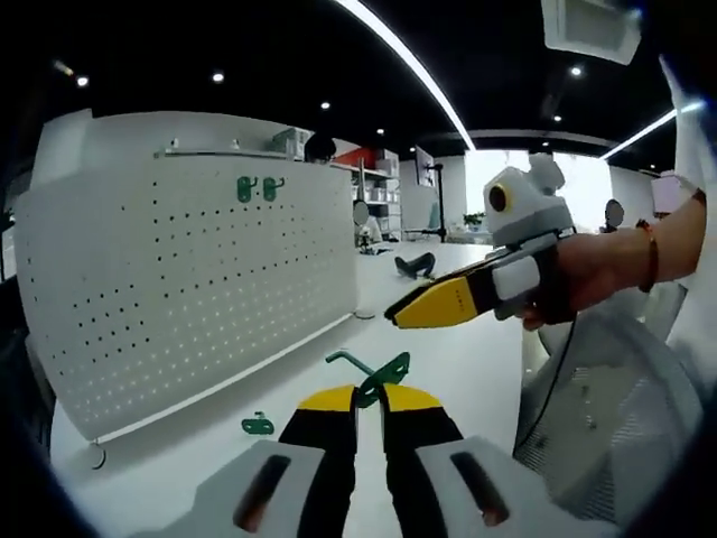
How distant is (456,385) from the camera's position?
0.32 metres

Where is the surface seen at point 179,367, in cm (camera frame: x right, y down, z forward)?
(-27.9, 14.1, 25.9)

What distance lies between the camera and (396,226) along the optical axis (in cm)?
495.2

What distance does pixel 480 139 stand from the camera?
4237 mm

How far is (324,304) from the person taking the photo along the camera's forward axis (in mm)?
530

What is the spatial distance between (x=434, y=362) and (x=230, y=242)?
399 mm

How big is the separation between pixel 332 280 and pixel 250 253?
0.726 ft

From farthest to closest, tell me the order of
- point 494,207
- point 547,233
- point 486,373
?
point 486,373 > point 494,207 > point 547,233

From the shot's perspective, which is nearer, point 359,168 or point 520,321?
point 520,321

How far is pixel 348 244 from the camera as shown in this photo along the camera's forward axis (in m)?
0.58

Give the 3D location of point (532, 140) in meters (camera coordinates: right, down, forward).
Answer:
(3.672, -2.900, 3.543)

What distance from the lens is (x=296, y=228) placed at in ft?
1.45

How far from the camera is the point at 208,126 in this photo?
2.00 metres

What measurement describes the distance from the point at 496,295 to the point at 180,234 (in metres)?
0.37

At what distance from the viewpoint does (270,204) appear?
38.4cm

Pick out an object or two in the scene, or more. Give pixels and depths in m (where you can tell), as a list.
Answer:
- green metal hook assembly (375,373)
- white tabletop (449,360): 0.388 m
- white perforated mounting plate (191,291): 0.279 m

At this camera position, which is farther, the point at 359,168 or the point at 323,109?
the point at 359,168

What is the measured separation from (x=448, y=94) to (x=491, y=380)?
3.97 meters
